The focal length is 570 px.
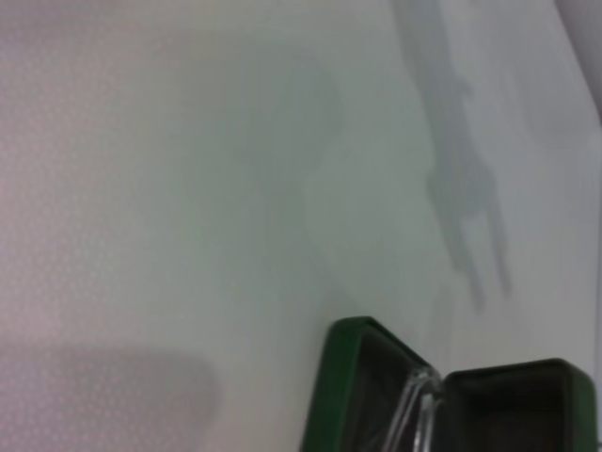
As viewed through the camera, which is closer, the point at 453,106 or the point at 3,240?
the point at 3,240

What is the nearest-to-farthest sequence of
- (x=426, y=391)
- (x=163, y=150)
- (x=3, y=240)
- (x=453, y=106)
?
(x=3, y=240)
(x=163, y=150)
(x=426, y=391)
(x=453, y=106)

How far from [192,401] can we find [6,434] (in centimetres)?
4.9

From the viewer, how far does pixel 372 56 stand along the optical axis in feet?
0.887

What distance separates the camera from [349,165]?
238mm

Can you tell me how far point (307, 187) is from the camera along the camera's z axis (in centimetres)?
21.3

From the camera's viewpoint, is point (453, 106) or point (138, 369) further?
point (453, 106)

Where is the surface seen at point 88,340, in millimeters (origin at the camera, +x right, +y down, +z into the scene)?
(-53, 27, 138)

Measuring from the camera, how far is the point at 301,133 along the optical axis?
217 mm

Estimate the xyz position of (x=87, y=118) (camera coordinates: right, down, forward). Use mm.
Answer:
(-57, -28, 150)

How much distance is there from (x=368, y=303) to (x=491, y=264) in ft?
0.449

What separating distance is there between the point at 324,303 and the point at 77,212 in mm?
98

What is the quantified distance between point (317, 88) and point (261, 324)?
101 mm

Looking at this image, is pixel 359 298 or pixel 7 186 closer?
pixel 7 186

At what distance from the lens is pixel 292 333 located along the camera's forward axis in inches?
7.61

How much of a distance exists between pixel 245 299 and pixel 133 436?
0.173 feet

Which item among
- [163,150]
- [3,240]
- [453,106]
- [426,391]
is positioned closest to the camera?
[3,240]

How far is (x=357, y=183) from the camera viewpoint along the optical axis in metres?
0.241

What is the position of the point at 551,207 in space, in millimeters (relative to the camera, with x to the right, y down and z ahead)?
(194, -16, 457)

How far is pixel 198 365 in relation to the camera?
0.161 metres

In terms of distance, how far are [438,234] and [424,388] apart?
0.092 meters

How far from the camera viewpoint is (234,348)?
0.173 m

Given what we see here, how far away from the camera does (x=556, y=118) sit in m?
0.517
